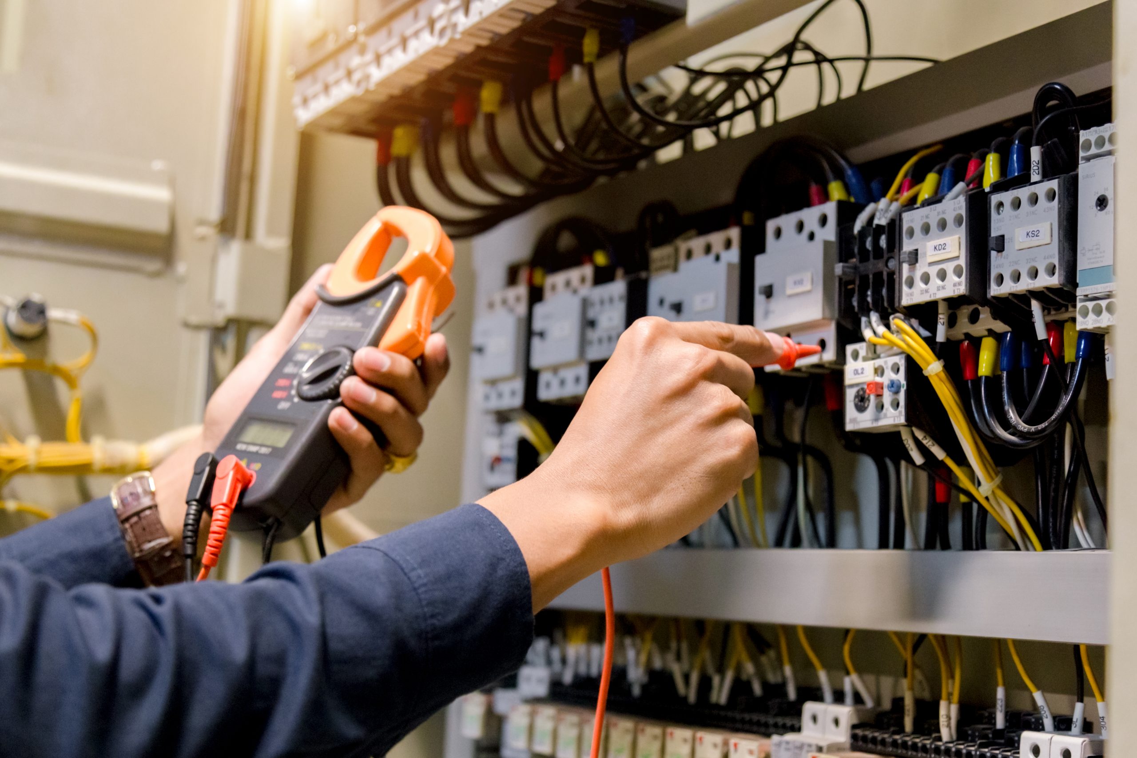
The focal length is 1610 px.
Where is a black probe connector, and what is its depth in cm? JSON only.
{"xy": [197, 507], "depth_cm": 85.2}
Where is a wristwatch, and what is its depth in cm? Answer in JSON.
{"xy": [145, 531], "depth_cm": 93.9}
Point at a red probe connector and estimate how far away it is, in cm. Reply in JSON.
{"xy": [224, 506], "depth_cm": 84.6}
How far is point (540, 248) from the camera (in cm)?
120.2
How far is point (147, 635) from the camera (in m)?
0.637
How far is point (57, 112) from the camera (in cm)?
119.6
